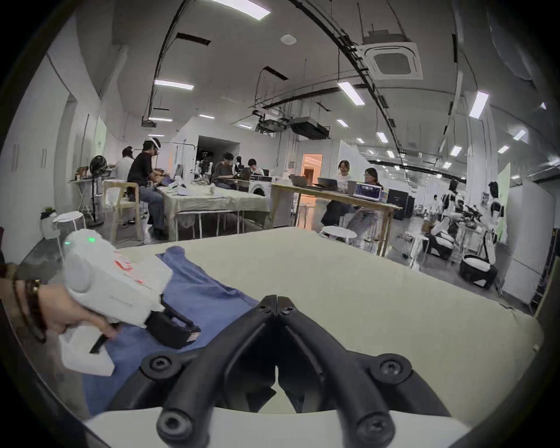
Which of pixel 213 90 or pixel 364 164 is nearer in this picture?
pixel 213 90

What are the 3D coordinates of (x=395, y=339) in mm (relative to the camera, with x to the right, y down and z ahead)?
(280, 279, 272)

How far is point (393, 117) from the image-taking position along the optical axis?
534.6 cm

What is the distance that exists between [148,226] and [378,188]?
10.187 feet

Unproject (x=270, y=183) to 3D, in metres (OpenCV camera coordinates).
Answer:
(-0.150, -0.611, 2.428)

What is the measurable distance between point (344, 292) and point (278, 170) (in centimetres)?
753.9

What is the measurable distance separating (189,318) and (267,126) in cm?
772.7

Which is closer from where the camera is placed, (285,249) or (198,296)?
(198,296)

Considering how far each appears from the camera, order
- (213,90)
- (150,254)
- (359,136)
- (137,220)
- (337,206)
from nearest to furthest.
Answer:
(150,254) → (137,220) → (337,206) → (213,90) → (359,136)

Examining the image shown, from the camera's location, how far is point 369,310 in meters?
0.388

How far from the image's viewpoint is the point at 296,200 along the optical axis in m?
2.967

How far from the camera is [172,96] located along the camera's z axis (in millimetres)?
4700

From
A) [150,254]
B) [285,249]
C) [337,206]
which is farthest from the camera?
[337,206]

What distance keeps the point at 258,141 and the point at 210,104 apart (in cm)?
281.7

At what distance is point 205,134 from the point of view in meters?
5.328

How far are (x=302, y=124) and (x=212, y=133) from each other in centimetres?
347.7

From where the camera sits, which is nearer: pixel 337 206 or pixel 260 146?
pixel 337 206

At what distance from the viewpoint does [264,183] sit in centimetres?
251.3

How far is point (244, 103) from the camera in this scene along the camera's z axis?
6.134 meters

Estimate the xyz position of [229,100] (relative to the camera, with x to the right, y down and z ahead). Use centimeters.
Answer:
(-224.0, -546.3, 576.8)

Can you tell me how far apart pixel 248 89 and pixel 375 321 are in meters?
7.721

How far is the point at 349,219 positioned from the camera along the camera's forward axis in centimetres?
245.1

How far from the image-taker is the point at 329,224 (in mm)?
2441
